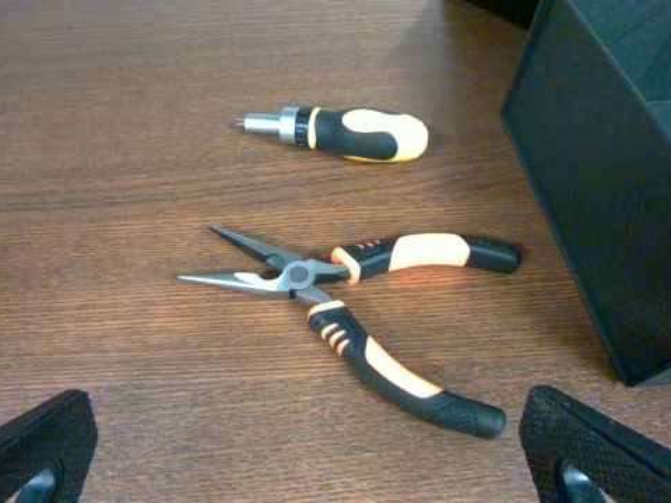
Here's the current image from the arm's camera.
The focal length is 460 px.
the surface at x=596, y=267 depth estimate (m): 0.217
the surface at x=304, y=161 ↔ the surface at x=162, y=225 distance (m): 0.092
the surface at x=260, y=351 distance from viewpoint (m): 0.210
